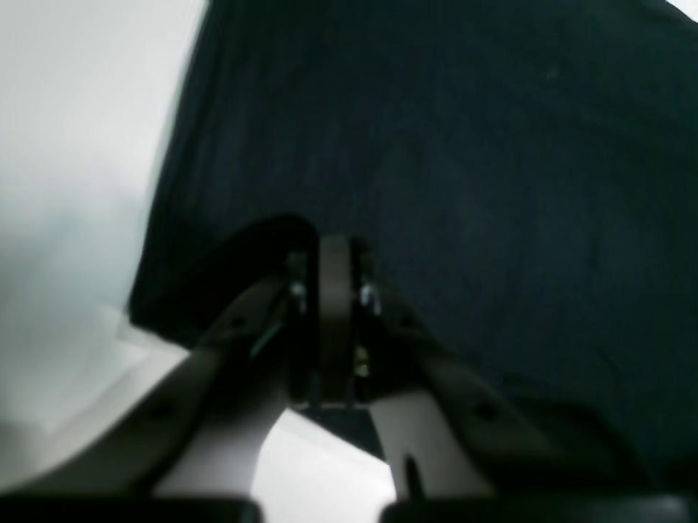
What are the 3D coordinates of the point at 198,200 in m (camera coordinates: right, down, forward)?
(-0.073, -0.030, 0.186)

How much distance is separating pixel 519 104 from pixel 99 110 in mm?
233

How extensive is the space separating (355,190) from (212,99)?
3.43 inches

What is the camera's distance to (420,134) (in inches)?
9.32

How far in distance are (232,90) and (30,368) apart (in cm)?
15.7

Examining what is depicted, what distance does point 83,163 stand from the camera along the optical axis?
0.542 feet

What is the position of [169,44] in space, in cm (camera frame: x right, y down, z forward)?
(-8.7, -10.5, 18.6)

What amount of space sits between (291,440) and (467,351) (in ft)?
0.318

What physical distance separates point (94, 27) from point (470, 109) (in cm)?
20.4

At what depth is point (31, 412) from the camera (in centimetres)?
14.7

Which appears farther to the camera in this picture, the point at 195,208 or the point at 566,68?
the point at 566,68

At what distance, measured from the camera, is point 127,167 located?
171 mm

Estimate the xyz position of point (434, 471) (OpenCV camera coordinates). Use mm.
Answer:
(14, 36, 67)

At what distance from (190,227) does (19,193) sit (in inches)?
2.71

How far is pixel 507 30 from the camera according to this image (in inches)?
10.75

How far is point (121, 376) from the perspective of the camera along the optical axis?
159 millimetres

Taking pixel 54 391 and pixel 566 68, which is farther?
pixel 566 68

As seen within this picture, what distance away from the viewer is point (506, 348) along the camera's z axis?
210 mm

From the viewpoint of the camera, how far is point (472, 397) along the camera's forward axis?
6.5 centimetres

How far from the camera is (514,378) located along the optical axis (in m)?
0.208
